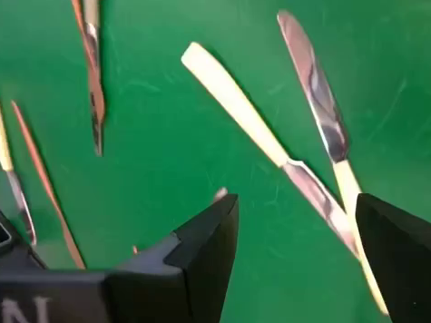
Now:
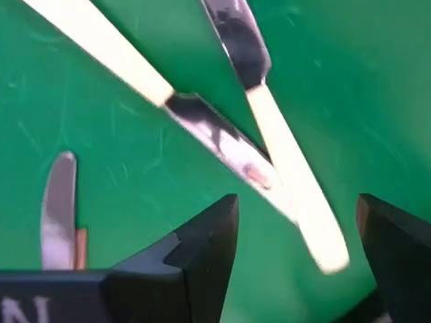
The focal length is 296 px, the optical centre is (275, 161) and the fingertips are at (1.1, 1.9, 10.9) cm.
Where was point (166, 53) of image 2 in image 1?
[290, 135]
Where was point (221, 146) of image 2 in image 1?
[315, 196]
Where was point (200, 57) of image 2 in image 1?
[309, 139]
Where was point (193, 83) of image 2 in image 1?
[303, 154]
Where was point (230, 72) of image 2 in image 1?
[326, 149]
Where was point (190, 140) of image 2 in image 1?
[296, 189]
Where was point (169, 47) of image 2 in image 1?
[292, 132]
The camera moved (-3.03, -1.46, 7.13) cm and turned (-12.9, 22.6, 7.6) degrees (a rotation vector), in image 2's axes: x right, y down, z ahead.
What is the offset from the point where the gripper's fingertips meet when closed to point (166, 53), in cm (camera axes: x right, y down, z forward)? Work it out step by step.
Same point in image 1: (290, 135)
Lens distortion: small, but there's too little parallax to triangulate reliably
Depth by eye: about 12.8 cm
Right of the camera = (x - centre x) * depth / focal length = (166 - 275) * 12.8 / 296 = -4.7 cm
Down from the camera = (y - centre y) * depth / focal length = (53 - 161) * 12.8 / 296 = -4.7 cm
Offset = (right, down, depth) - fingertips = (-4.7, -4.7, 12.8) - (1.1, 1.9, 10.9) = (-5.8, -6.6, 1.9) cm
Would closing now pinch that exact spot? no
